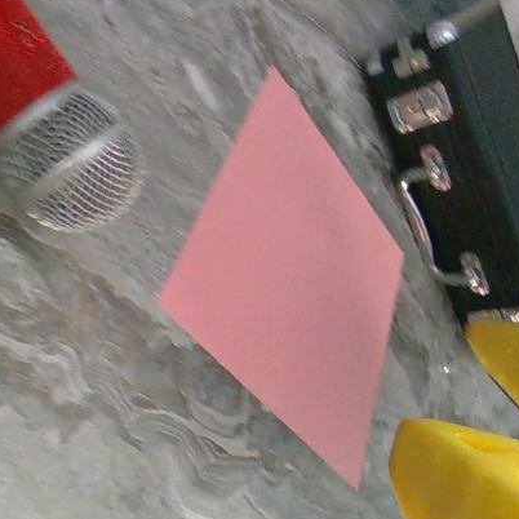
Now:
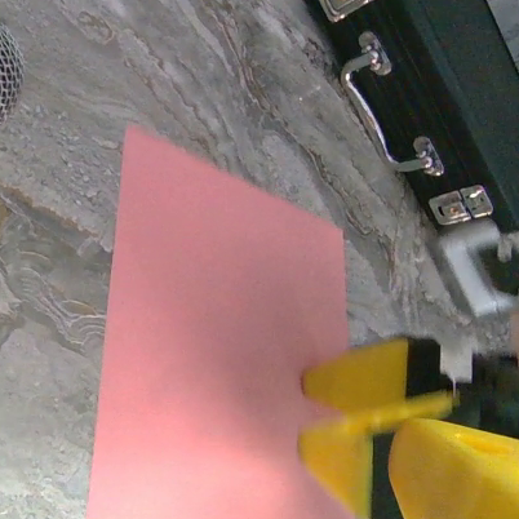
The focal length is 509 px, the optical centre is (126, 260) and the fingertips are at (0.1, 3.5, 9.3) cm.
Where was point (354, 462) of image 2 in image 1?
out of view
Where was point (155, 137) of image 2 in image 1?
[228, 231]
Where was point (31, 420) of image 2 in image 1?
[86, 517]
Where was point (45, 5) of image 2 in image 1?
[148, 95]
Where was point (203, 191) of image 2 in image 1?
[264, 290]
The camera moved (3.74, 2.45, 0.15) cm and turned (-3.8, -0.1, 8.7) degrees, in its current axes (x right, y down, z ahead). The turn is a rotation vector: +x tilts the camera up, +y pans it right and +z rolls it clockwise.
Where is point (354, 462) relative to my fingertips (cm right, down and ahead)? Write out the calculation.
Same point in image 1: out of view, so can't triangulate
Estimated depth ≈ 19.5 cm
Right of the camera ≈ 8.8 cm
Down from the camera ≈ 7.9 cm
From the fingertips = (right, down, depth) - fingertips = (8.8, 7.9, 19.5) - (0.1, 3.5, 9.3) = (8.7, 4.4, 10.2) cm
Is that point where the fingertips would close? no
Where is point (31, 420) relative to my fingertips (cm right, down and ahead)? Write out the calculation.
Same point in image 1: (86, 517)
Lens distortion: small
Corrected for the turn = (86, 517) rotated by (3.8, 0.1, -8.7) degrees = (124, 479)
Shift in x = 124 - 31 = 93 px
Pixels from centre = 124 - 126 = -2 px
Depth = (focal length * move right - pixels from centre * move ahead) / shift = (509 * 3.74 - (-2) * 0.15) / 93 = (1903.66 - (-0.3)) / 93 = 1903.96 / 93 = 20.5 cm
Right of the camera = (x - centre x) * depth / focal length = (31 - 126) * 20.5 / 509 = -3.8 cm
Down from the camera = (y - centre y) * depth / focal length = (420 - 260) * 20.5 / 509 = 6.4 cm
From the fingertips = (right, down, depth) - fingertips = (-3.8, 6.4, 20.5) - (0.1, 3.5, 9.3) = (-3.9, 2.9, 11.2) cm
Is that point where the fingertips would close? no
